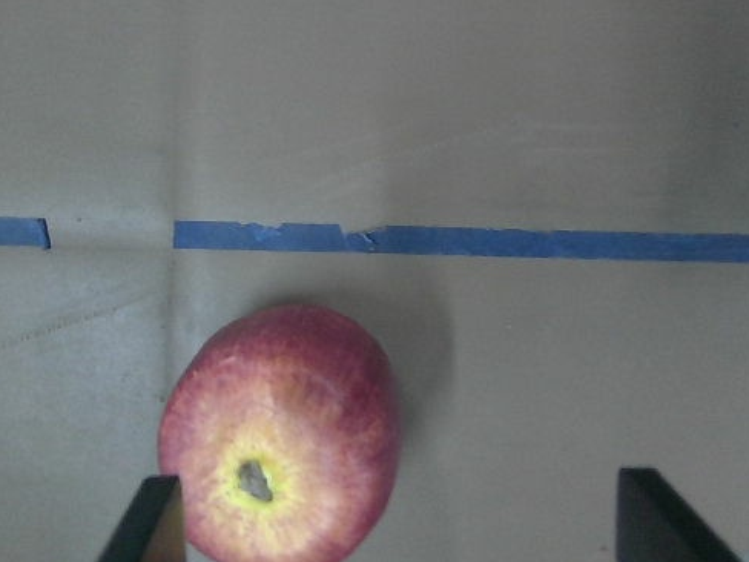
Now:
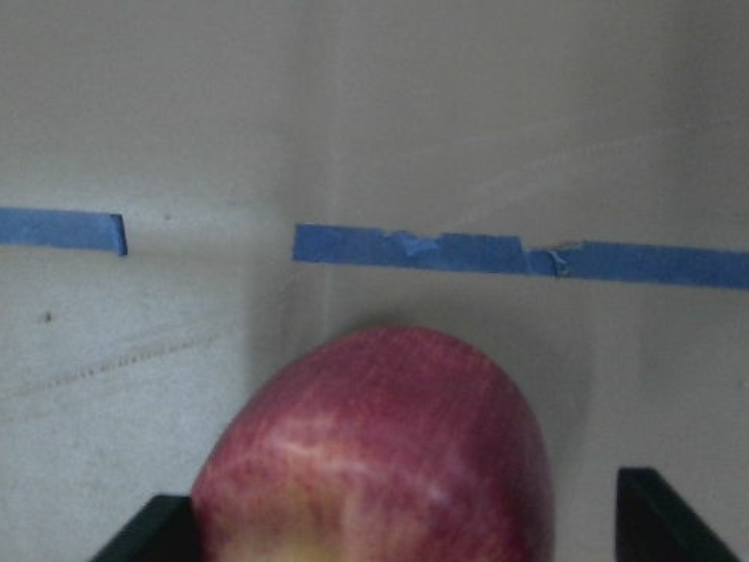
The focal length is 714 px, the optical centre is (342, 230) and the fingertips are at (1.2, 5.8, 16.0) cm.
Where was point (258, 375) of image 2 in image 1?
[152, 334]
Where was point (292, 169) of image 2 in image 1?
[170, 180]
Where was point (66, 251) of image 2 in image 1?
[5, 247]
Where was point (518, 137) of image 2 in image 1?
[335, 150]
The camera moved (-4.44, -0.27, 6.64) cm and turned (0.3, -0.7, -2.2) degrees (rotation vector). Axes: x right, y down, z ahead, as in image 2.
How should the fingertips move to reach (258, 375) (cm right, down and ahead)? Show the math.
Match in image 1: (152, 334)
Lens distortion: small
Without the rotation = (152, 334) rotated by (-0.3, 0.7, 2.2) degrees = (157, 330)
Disparity in x = 157 − 258 = -101 px
Pixels from centre = 157 − 342 = -185 px
Depth = (focal length × move right − pixels from centre × move ahead) ÷ disparity = (714 × (-4.44) − (-185) × 6.64) ÷ (-101) = (-3170.16 − (-1228.4)) ÷ (-101) = -1941.76 ÷ (-101) = 19.2 cm
Right of the camera = (x − centre x) × depth ÷ focal length = (258 − 342) × 19.2 ÷ 714 = -2.3 cm
Down from the camera = (y − centre y) × depth ÷ focal length = (375 − 230) × 19.2 ÷ 714 = 3.9 cm
From the fingertips = (right, down, depth) − fingertips = (-2.3, 3.9, 19.2) − (1.2, 5.8, 16.0) = (-3.5, -1.9, 3.2) cm
Between the fingers? no
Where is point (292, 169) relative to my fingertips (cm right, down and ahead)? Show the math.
Match in image 1: (170, 180)
Lens distortion: small
Without the rotation = (170, 180) rotated by (-0.3, 0.7, 2.2) degrees = (181, 178)
Disparity in x = 181 − 292 = -111 px
Pixels from centre = 181 − 342 = -161 px
Depth = (focal length × move right − pixels from centre × move ahead) ÷ disparity = (714 × (-4.44) − (-161) × 6.64) ÷ (-111) = (-3170.16 − (-1069.04)) ÷ (-111) = -2101.12 ÷ (-111) = 18.9 cm
Right of the camera = (x − centre x) × depth ÷ focal length = (292 − 342) × 18.9 ÷ 714 = -1.3 cm
Down from the camera = (y − centre y) × depth ÷ focal length = (169 − 230) × 18.9 ÷ 714 = -1.6 cm
From the fingertips = (right, down, depth) − fingertips = (-1.3, -1.6, 18.9) − (1.2, 5.8, 16.0) = (-2.5, -7.4, 2.9) cm
Between the fingers? no
